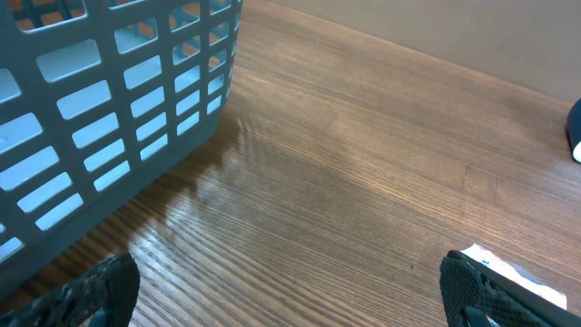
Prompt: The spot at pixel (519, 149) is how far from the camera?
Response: ~38.4 cm

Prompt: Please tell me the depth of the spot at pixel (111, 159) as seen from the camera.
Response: ~18.8 cm

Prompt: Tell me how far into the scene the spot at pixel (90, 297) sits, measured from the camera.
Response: ~7.2 cm

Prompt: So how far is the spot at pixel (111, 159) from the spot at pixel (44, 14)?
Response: ~27.5 cm

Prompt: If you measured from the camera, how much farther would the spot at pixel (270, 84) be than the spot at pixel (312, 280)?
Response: ~16.9 cm

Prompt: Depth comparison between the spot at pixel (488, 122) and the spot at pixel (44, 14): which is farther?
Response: The spot at pixel (488, 122)

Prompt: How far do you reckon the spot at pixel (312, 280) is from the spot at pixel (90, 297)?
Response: ~17.9 cm

